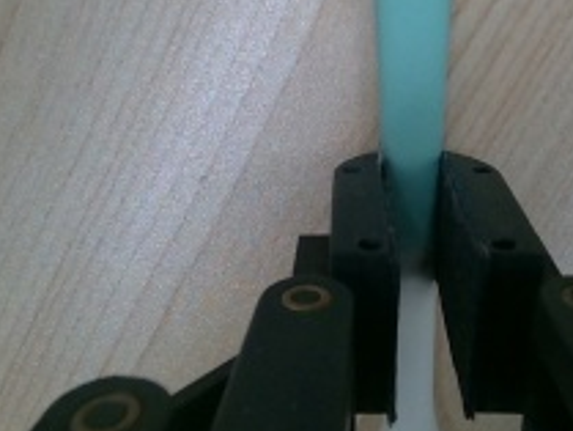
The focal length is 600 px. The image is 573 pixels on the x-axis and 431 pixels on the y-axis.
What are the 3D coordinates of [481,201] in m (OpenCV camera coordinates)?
(0.027, -0.002, 0.079)

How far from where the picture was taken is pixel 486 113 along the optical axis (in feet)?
0.337

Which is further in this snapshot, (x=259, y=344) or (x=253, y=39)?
(x=253, y=39)

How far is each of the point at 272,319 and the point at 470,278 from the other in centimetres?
2.6

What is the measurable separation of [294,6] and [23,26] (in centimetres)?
4.9

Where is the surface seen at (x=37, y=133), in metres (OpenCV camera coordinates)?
(-0.046, -0.016, 0.115)

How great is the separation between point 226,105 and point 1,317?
0.207 feet

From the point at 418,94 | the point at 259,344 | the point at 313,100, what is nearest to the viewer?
the point at 259,344

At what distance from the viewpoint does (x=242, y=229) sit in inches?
4.51

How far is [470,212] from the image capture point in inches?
3.04

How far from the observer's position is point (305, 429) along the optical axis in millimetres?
54

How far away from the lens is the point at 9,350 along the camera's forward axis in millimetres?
128

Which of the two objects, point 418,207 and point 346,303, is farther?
point 418,207

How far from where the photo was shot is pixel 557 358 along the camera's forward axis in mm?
62

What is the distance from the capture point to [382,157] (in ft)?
0.308

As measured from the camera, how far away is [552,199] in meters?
0.105

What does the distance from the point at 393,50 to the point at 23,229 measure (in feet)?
0.262

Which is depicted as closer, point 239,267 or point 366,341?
point 366,341

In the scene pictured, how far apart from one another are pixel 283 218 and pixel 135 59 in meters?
0.039

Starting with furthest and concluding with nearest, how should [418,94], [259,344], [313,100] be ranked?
[313,100] → [418,94] → [259,344]

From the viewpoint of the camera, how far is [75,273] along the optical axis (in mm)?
122

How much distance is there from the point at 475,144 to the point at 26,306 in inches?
3.65

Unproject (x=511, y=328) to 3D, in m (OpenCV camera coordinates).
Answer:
(0.028, 0.014, 0.074)
